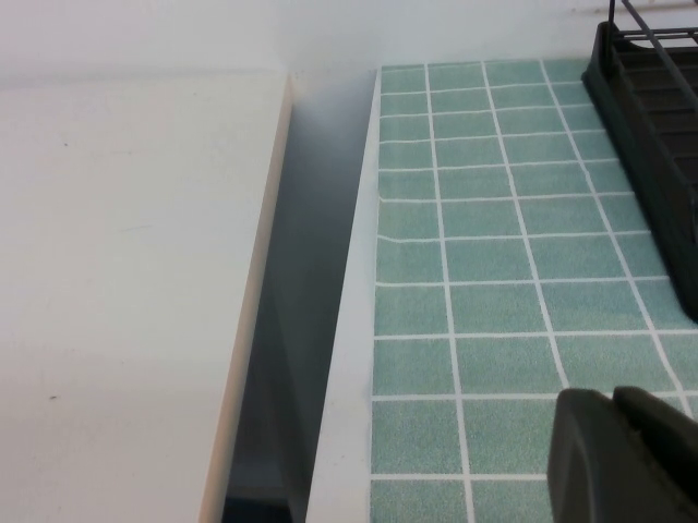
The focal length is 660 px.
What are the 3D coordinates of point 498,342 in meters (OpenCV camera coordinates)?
(0.075, 0.038, 0.338)

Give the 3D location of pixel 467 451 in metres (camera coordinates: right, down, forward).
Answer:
(0.051, 0.081, 0.291)

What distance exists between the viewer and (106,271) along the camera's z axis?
0.42 meters

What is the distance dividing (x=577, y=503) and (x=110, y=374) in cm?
29.9

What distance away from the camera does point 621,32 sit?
1.757ft

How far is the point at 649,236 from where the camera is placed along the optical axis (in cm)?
39.2

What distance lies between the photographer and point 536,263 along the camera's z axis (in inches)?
15.09

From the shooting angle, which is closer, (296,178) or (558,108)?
(558,108)

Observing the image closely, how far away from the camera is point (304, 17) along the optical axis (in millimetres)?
594

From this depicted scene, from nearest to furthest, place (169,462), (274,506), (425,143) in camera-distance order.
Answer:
1. (169,462)
2. (425,143)
3. (274,506)

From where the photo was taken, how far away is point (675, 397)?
11.97 inches

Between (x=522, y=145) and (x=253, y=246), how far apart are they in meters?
0.21

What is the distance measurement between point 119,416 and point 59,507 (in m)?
0.05

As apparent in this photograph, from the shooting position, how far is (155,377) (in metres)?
0.34

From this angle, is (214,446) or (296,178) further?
(296,178)

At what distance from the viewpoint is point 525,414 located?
30.4 centimetres

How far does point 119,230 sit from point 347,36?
0.925 feet

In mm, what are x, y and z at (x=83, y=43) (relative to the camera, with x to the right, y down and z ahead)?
(-251, -211, 627)

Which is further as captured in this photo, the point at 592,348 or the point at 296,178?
the point at 296,178

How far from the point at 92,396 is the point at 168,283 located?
0.287 ft

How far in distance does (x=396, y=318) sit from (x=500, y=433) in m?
0.09

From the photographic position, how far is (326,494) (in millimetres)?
282

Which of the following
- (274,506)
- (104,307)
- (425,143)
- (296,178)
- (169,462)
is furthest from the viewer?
(274,506)
